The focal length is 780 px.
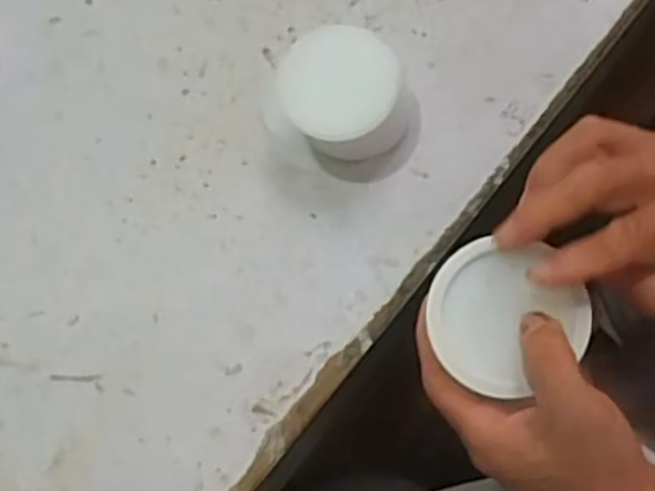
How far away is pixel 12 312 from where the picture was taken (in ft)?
1.490

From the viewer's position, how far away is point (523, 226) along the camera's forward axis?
1.077 ft

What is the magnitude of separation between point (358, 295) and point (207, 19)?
0.600 feet

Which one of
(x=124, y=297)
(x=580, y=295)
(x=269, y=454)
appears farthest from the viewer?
(x=124, y=297)

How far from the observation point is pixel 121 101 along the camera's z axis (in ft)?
1.565

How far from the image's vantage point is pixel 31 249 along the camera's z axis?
462 mm

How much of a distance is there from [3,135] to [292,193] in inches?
6.41

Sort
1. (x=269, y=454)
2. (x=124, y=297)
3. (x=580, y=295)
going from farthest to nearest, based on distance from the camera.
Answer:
1. (x=124, y=297)
2. (x=269, y=454)
3. (x=580, y=295)

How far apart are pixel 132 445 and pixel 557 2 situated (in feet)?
1.069

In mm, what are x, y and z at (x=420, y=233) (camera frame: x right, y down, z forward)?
(51, -6, 415)

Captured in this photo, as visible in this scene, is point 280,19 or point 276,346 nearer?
point 276,346

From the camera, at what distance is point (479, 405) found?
0.336 m

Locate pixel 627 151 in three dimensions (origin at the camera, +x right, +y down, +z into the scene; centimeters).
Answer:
(13.0, -4.2, 32.5)

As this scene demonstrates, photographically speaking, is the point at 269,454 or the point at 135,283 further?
the point at 135,283

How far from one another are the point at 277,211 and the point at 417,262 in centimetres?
8.0

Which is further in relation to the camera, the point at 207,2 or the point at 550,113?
the point at 207,2

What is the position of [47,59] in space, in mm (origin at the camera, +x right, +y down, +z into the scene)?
(-147, -101, 497)

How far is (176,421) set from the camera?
417 mm

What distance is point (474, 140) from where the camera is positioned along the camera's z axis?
42.2 centimetres

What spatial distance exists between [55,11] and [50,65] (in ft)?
0.109

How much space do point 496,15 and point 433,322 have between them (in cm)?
19.3

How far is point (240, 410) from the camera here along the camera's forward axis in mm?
410

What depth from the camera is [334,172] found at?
0.434 m
